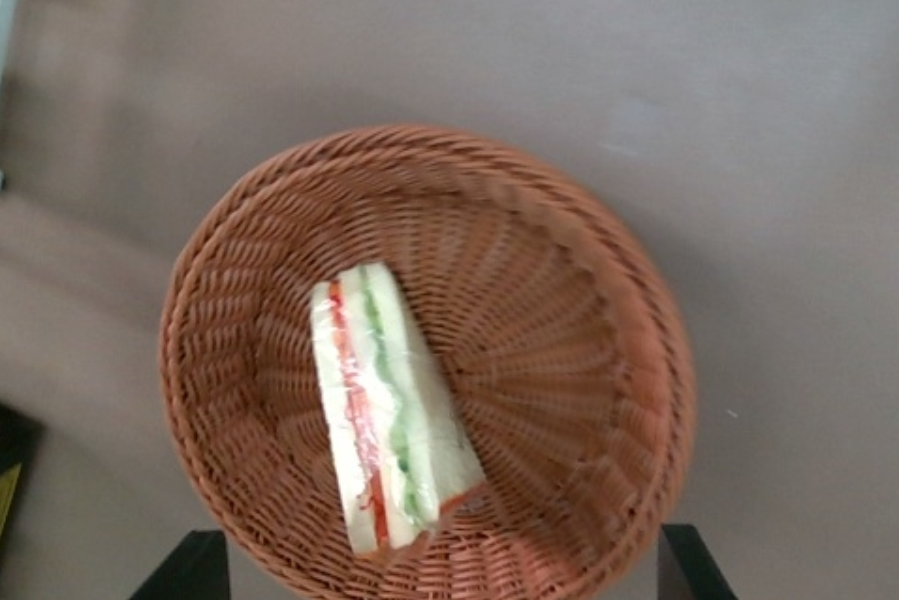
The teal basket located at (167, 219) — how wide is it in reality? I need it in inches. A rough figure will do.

I can't find the teal basket in this picture.

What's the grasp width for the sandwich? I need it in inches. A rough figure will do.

3 in

